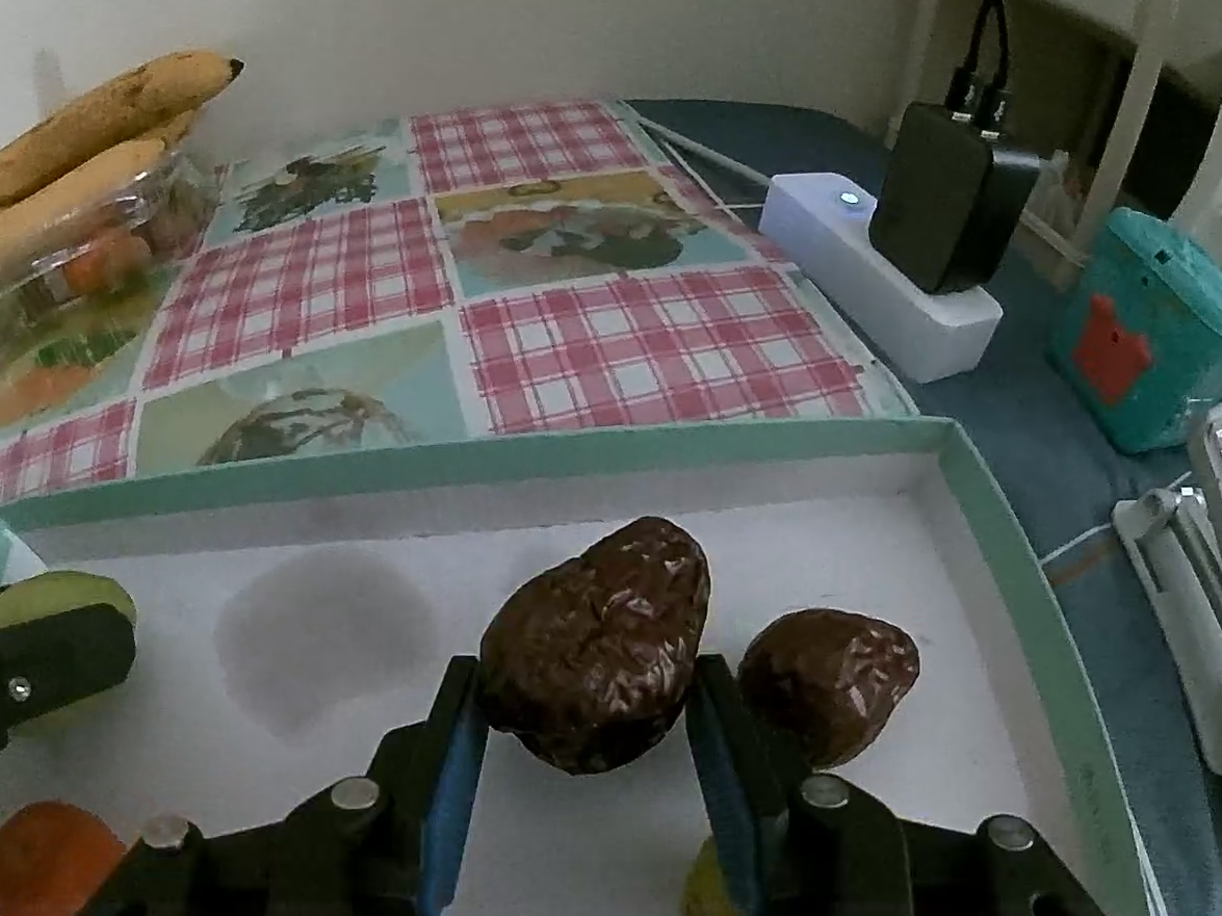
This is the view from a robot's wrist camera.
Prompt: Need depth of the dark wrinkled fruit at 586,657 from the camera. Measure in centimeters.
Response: About 10.4 centimeters

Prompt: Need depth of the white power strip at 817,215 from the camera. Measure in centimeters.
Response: About 23.6 centimeters

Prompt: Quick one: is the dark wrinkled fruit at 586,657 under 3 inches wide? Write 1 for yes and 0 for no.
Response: 1

